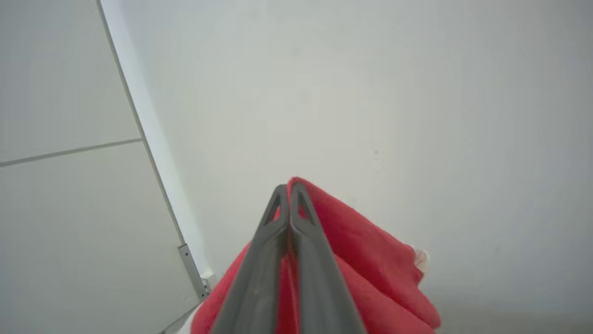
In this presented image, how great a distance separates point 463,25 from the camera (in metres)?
0.300

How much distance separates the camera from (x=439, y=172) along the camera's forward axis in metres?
0.371

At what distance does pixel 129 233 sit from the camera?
0.688 m

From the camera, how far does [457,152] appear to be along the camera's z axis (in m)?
0.351

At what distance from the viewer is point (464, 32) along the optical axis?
0.991 ft

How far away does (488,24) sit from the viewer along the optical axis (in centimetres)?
28.7
